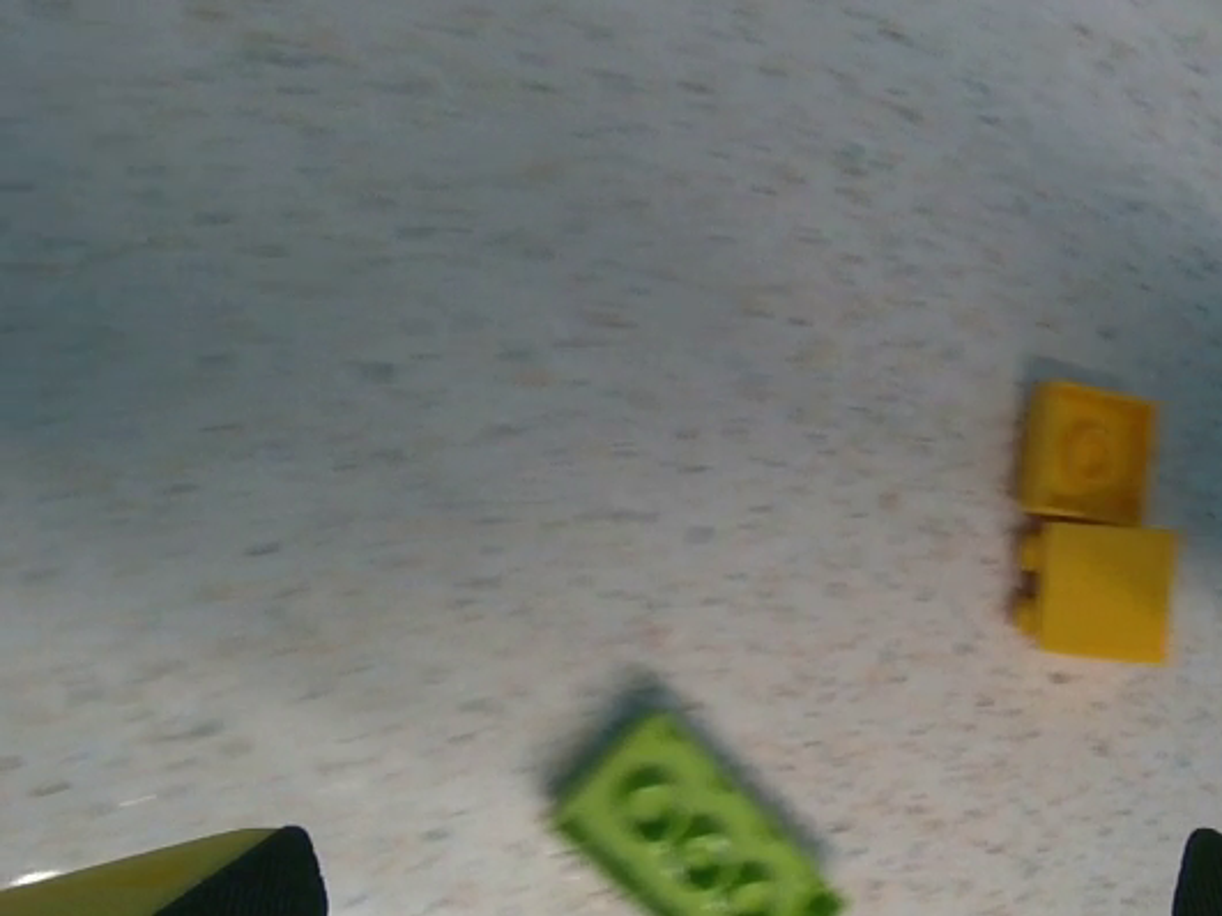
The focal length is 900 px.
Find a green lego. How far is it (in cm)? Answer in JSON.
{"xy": [652, 811], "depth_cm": 18.7}
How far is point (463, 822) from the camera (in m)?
0.182
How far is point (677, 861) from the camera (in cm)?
18.7
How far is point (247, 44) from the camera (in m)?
0.165
